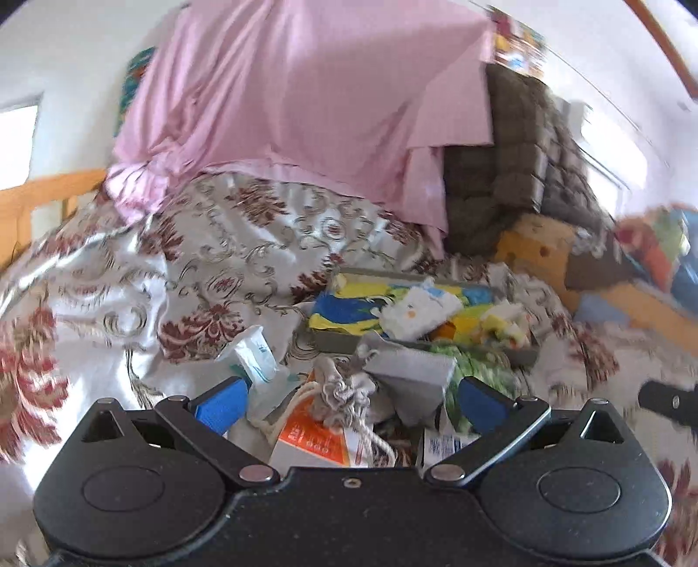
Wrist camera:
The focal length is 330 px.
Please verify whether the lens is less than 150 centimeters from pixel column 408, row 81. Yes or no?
yes

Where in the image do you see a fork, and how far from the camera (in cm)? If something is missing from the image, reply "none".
none

